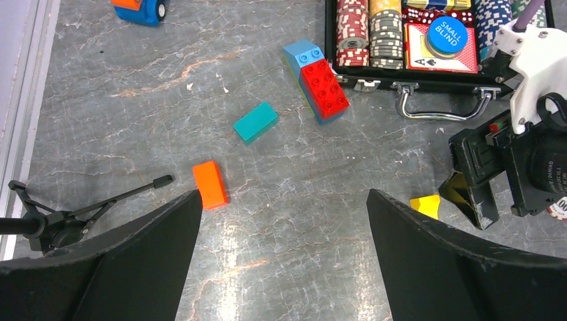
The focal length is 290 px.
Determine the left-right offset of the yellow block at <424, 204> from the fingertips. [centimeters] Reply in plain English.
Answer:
The horizontal offset in the image from the tool tip to the yellow block at <424, 204> is 16.1 cm to the right.
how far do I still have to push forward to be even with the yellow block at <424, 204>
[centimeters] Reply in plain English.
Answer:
For the fingertips to be even with the yellow block at <424, 204>, the arm must advance 9.4 cm.
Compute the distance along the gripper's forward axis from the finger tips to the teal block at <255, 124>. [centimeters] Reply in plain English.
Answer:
Depth-wise, along the approach, the teal block at <255, 124> lies in front of the fingers by 17.3 cm.
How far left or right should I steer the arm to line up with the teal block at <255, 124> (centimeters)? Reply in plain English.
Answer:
In the left-right direction, the teal block at <255, 124> is displaced from the claw by 3.6 cm to the left.
